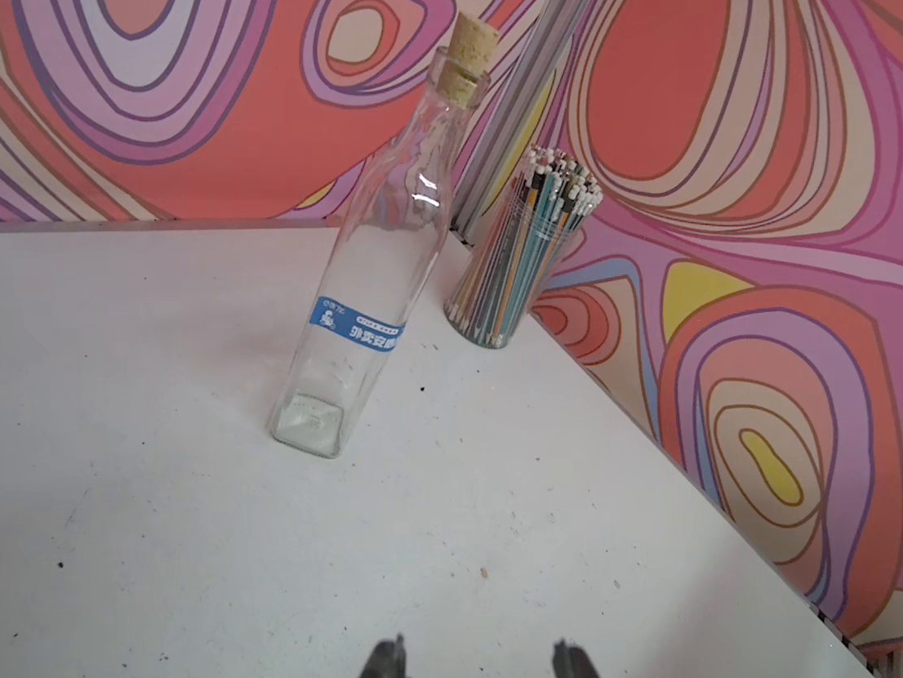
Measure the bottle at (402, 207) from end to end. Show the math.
True size ≈ 27.3 cm
Edge pixels: (312, 452), (473, 17)
Size in pixels = √((473 - 312)² + (452 - 17)²) = 464 px
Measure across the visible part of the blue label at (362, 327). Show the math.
True size ≈ 5.1 cm
Edge pixels: (314, 308), (396, 342)
Size in pixels = √((396 - 314)² + (342 - 308)²) = 89 px
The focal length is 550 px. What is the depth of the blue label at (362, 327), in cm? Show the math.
Depth = focal length × true size / size in pixels = 550 × 5.1 / 89 = 31.5 cm
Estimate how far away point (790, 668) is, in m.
0.478
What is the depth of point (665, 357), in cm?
68.5
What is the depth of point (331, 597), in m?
0.326
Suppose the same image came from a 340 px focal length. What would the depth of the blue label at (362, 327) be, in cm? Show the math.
Depth = focal length × true size / size in pixels = 340 × 5.1 / 89 = 19.5 cm
